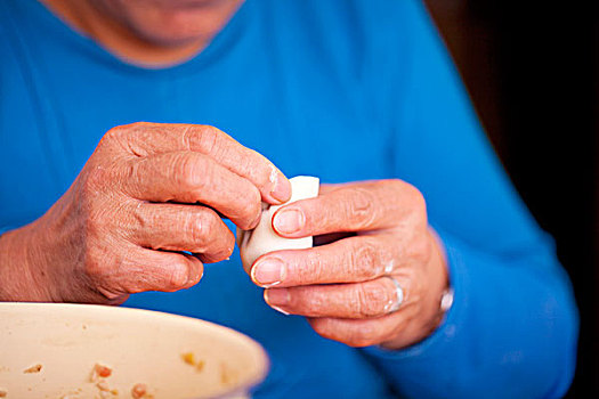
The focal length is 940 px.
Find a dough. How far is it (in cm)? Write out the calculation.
Pixel: (265, 226)
Edge pixels: (243, 267), (316, 178)
Apparent span = √((316 - 243)² + (267 - 178)²) = 115 px
True span ≈ 5.2 cm
Distance from the camera = focal length · true span / apparent span = 940 · 5.2 / 115 = 42.5 cm
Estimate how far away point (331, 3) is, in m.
0.574
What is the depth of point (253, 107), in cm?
54.5
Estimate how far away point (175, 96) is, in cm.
52.4
